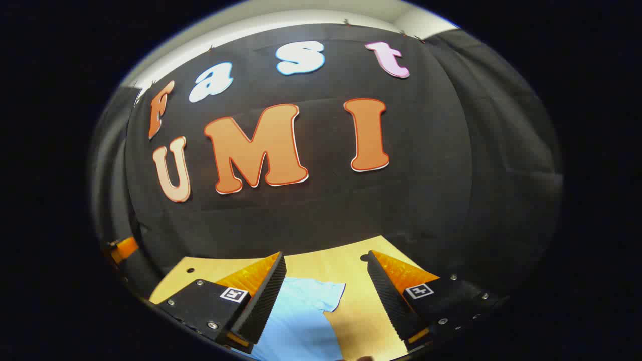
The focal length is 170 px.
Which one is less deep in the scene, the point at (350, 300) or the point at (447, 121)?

The point at (350, 300)

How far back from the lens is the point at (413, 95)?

Around 527 mm

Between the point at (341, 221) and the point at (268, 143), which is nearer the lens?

The point at (268, 143)

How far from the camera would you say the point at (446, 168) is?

Around 528 mm

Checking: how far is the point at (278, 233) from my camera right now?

Around 621 mm

